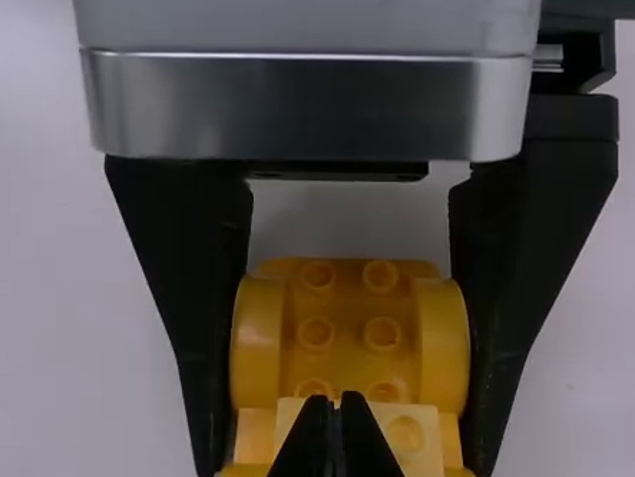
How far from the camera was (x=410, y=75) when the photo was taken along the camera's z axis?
82 millimetres

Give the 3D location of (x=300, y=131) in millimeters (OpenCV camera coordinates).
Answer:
(-3, -17, 86)

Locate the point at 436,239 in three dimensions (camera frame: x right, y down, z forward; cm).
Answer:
(4.0, 0.0, 18.6)

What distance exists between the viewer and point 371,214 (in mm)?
192

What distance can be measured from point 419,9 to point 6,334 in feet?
0.49

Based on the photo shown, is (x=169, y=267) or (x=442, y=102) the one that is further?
(x=169, y=267)

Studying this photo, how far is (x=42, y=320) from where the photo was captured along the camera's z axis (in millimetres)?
168

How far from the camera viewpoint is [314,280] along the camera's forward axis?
132 millimetres

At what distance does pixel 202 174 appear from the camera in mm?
107

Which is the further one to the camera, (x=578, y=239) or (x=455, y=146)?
(x=578, y=239)

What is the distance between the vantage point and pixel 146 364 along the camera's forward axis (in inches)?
6.32

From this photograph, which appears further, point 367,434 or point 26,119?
point 26,119

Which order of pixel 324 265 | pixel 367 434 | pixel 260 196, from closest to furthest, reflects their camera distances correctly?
pixel 367 434
pixel 324 265
pixel 260 196

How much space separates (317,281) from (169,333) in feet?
0.12

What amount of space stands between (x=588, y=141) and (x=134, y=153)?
8.1 cm

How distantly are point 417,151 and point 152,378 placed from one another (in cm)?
10.8

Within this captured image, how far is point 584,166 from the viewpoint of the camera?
0.10 meters

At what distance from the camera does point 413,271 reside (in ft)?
0.45

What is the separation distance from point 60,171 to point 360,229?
10.9 centimetres

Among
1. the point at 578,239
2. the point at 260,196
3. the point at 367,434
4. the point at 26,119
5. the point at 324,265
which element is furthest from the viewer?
the point at 26,119

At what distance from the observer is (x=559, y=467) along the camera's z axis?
0.474ft

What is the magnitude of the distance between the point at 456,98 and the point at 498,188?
3.6 cm

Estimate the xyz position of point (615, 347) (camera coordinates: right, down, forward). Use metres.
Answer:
(0.088, 0.032, 0.163)
